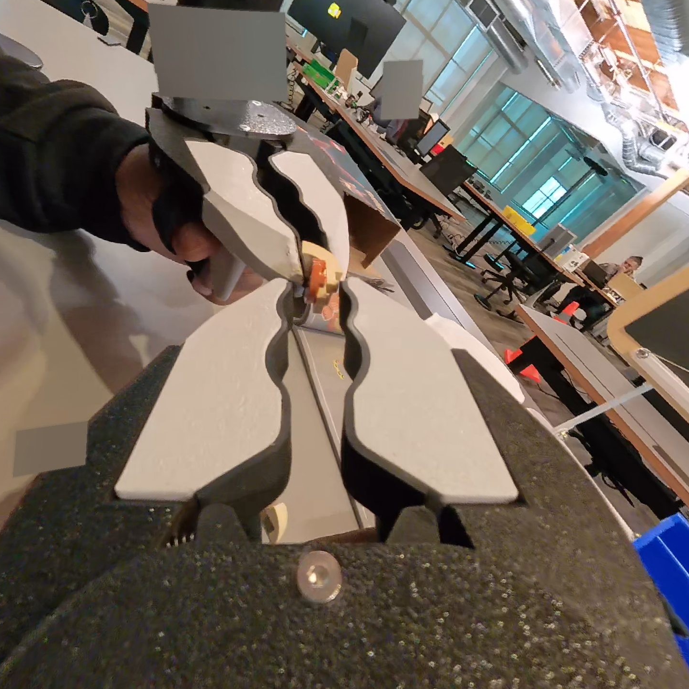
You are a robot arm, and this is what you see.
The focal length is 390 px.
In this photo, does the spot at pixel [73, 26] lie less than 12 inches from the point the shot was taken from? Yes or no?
No.
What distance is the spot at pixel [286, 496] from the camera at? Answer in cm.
Roughly 24.7 centimeters.
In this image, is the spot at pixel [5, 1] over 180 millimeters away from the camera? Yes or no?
Yes.
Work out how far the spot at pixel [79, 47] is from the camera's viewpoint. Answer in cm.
Roughly 47.2 centimeters.
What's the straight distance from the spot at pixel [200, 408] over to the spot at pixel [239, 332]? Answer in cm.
Roughly 2.6 centimeters.
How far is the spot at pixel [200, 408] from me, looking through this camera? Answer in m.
Roughly 0.077 meters.
